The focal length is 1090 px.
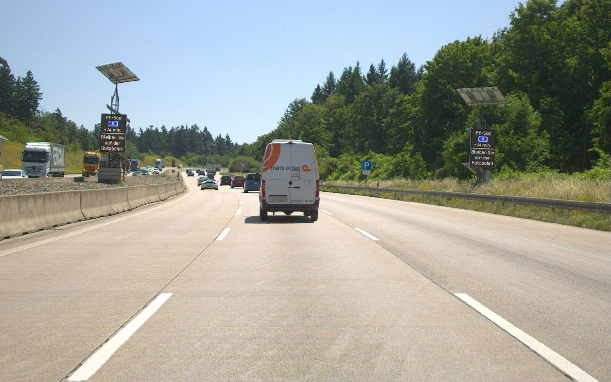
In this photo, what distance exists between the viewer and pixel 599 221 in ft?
106

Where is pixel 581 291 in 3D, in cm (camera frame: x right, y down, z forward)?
(372, 139, 1460)

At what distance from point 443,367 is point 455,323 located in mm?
2636

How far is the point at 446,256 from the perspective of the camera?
68.5ft

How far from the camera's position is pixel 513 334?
1054cm

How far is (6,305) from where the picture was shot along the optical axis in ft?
42.5

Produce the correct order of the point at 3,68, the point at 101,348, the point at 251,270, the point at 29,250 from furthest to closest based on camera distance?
the point at 3,68, the point at 29,250, the point at 251,270, the point at 101,348

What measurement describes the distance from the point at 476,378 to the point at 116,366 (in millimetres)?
2848

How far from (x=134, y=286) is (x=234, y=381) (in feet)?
24.0

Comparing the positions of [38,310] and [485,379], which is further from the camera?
[38,310]

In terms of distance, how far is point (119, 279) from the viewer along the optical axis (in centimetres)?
1618

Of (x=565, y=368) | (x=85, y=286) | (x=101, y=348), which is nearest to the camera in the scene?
(x=565, y=368)

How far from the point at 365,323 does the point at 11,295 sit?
200 inches

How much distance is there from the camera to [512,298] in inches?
544

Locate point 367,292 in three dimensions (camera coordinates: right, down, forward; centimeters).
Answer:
(84, 137, 1428)

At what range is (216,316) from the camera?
38.9 feet

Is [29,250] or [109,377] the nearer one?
[109,377]

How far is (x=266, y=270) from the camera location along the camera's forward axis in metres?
17.7

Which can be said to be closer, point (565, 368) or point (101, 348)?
point (565, 368)

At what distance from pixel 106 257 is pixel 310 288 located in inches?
254

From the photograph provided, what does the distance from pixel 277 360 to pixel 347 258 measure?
11.1m

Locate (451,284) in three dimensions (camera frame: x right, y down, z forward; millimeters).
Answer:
(2105, 1375, 15560)

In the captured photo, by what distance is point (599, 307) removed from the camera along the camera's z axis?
12787 mm
